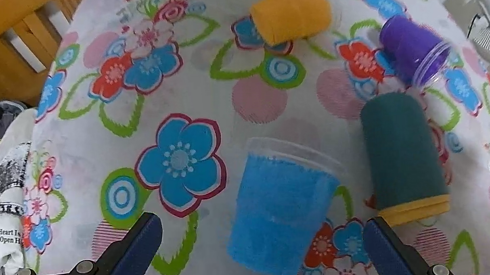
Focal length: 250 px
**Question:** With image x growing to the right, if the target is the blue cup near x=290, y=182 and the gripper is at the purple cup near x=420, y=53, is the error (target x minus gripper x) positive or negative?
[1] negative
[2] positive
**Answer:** 1

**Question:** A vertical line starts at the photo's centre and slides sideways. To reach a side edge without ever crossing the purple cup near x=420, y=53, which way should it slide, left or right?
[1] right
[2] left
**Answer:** 2

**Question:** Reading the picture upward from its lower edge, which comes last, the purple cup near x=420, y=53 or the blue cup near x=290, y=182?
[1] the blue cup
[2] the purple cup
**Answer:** 2

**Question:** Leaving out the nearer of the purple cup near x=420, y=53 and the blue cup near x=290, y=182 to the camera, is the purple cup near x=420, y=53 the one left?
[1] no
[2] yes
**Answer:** 2

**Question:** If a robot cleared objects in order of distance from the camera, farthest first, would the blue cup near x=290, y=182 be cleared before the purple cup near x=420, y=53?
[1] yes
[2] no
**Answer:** 2

